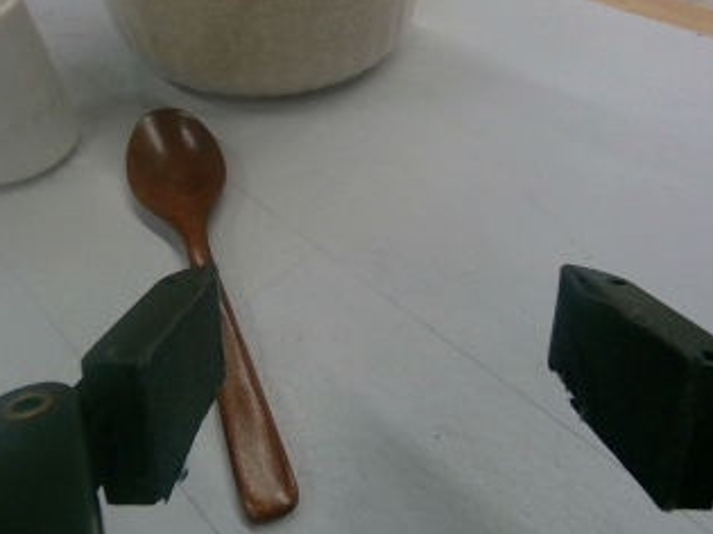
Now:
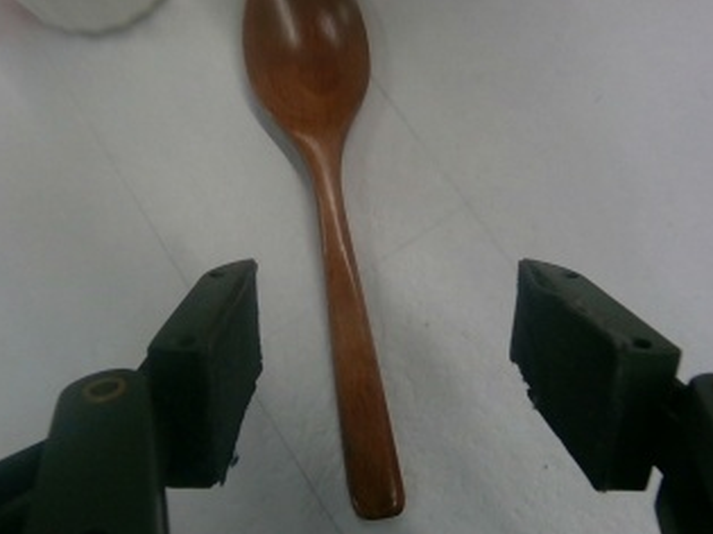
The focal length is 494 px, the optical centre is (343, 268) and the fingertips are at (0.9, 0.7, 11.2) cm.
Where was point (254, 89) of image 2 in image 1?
[136, 198]
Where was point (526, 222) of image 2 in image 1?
[371, 251]
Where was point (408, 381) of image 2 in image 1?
[289, 388]
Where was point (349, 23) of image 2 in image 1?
[206, 137]
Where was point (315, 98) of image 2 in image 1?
[185, 199]
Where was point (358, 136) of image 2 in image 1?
[224, 218]
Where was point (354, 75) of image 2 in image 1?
[213, 173]
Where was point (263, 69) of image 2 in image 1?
[144, 187]
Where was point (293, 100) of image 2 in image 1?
[168, 201]
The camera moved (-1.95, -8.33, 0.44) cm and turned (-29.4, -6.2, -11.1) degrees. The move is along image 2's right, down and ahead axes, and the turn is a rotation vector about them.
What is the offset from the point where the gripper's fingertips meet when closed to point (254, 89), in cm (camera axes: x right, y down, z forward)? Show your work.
In image 1: (136, 198)
Lens distortion: small
With the camera's turn undone = (136, 198) rotated by (29.4, 6.2, 11.1) degrees = (201, -146)
Shift in y = -146 - 89 = -235 px
Pixels from centre = -146 - 268 = -414 px
Depth = (focal length * move down - pixels from centre * move ahead) / shift = (494 * (-8.33) - (-414) * 0.44) / (-235) = (-4115.02 - (-182.16)) / (-235) = -3932.86 / (-235) = 16.7 cm
Right of the camera = (x - centre x) * depth / focal length = (254 - 343) * 16.7 / 494 = -3.0 cm
Down from the camera = (y - centre y) * depth / focal length = (89 - 268) * 16.7 / 494 = -6.1 cm
Offset = (right, down, depth) - fingertips = (-3.0, -6.1, 16.7) - (0.9, 0.7, 11.2) = (-3.9, -6.8, 5.5) cm
Between the fingers? no
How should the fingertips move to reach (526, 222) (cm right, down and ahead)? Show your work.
In image 1: (371, 251)
Lens distortion: small
With the camera's turn undone = (371, 251) rotated by (29.4, 6.2, 11.1) degrees = (467, -21)
Shift in y = -21 - 222 = -243 px
Pixels from centre = -21 - 268 = -289 px
Depth = (focal length * move down - pixels from centre * move ahead) / shift = (494 * (-8.33) - (-289) * 0.44) / (-243) = (-4115.02 - (-127.16)) / (-243) = -3987.86 / (-243) = 16.4 cm
Right of the camera = (x - centre x) * depth / focal length = (526 - 343) * 16.4 / 494 = 6.1 cm
Down from the camera = (y - centre y) * depth / focal length = (222 - 268) * 16.4 / 494 = -1.5 cm
Offset = (right, down, depth) - fingertips = (6.1, -1.5, 16.4) - (0.9, 0.7, 11.2) = (5.2, -2.2, 5.2) cm
Between the fingers? no
